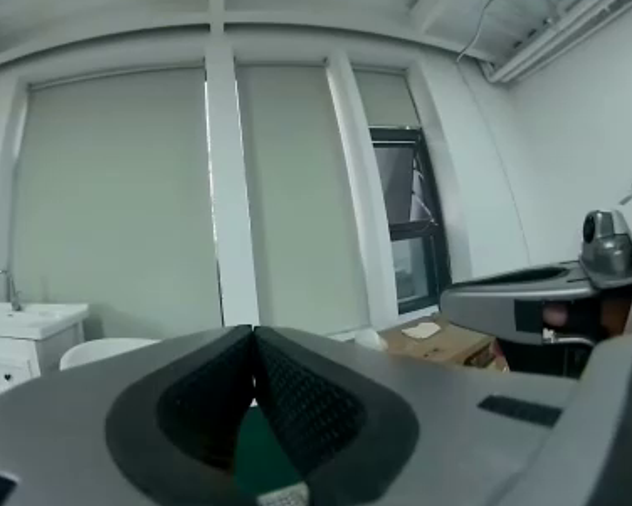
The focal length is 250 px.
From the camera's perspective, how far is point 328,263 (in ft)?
5.955

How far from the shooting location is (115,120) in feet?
4.168

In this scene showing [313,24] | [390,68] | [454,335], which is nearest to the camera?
[454,335]

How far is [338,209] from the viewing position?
6.074ft

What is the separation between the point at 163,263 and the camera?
1426mm

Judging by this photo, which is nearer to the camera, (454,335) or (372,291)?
(454,335)

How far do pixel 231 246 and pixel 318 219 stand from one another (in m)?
0.654

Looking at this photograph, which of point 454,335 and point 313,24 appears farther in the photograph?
point 313,24

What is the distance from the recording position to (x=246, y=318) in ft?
4.811

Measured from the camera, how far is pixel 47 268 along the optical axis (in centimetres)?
112.9

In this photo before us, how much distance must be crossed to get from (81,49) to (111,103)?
53.0 cm

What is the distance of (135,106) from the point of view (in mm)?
1320

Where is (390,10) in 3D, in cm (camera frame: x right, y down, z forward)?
(79.8, -205.8, 166.6)

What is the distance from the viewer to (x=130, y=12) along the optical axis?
0.968 metres

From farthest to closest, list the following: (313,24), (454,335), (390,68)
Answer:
(390,68)
(313,24)
(454,335)

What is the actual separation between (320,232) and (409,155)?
49.34 inches

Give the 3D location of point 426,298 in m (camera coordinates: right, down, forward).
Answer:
(0.977, 0.414, 2.301)

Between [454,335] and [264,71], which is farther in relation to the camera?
[264,71]

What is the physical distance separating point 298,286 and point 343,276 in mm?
337

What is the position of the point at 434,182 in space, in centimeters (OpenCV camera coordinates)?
(109.6, -60.2, 224.7)

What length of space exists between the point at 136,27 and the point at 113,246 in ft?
5.238

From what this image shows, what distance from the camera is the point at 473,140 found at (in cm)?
214.4

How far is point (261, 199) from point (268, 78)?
3.324 feet
